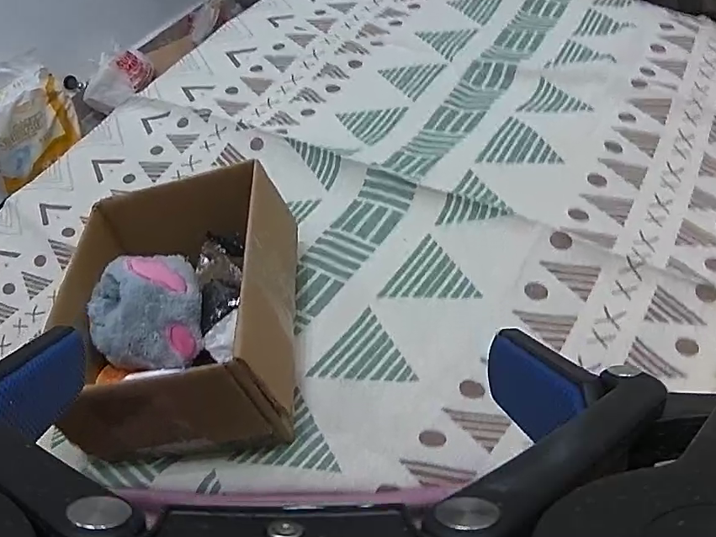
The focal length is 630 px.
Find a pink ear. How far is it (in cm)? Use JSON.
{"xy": [151, 269], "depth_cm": 44.0}
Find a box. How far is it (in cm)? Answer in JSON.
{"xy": [241, 402], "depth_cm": 34.8}
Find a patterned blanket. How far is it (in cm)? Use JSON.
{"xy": [484, 151], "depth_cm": 54.0}
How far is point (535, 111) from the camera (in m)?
0.566
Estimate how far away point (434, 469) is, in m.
0.347
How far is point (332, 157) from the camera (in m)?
0.588
